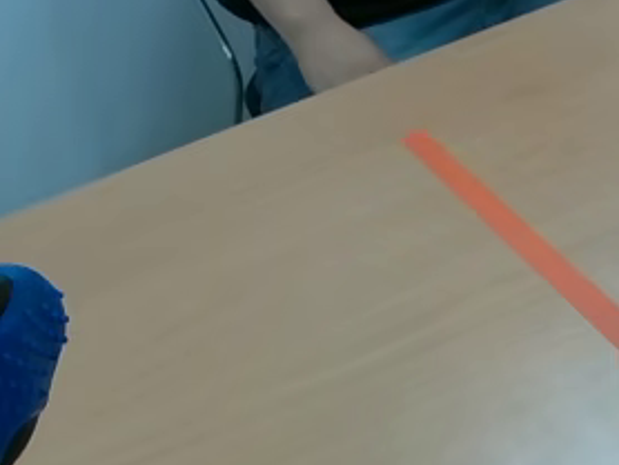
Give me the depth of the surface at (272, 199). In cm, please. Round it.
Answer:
The surface at (272, 199) is at a depth of 60 cm.
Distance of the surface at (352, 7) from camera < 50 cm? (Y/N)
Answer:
N.
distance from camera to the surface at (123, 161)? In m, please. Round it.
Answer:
Relative to the camera, the surface at (123, 161) sits at a depth of 1.15 m.
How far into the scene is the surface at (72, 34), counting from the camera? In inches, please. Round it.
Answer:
The surface at (72, 34) sits 41 in from the camera.
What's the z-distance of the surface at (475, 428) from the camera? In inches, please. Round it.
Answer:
The distance from the camera to the surface at (475, 428) is 17 in.
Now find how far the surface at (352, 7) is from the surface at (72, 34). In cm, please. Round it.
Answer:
Going straight from the surface at (72, 34) to the surface at (352, 7) covers 33 cm.
